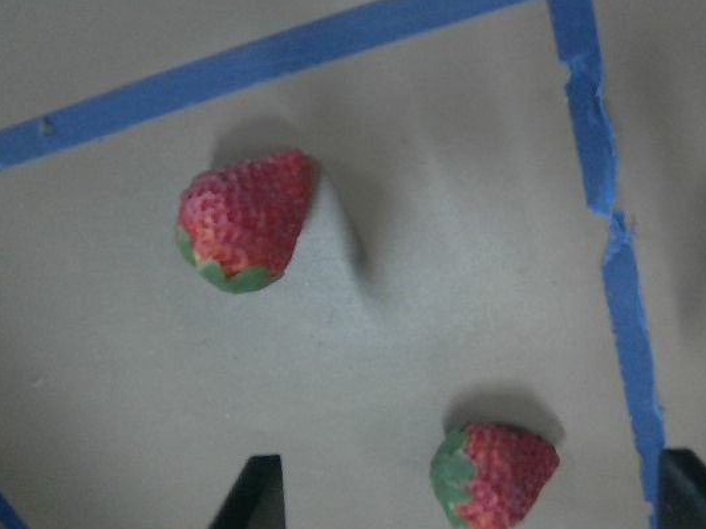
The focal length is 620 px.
1. Operator question: is the strawberry @ x=242, y=212 to the gripper's left in this view?
[1] Yes [2] No
1
2. Tell me the up/down offset of the strawberry @ x=242, y=212 relative to the end effector's line of sight in the wrist image.
[1] 6.7 centimetres up [2] 6.7 centimetres down
1
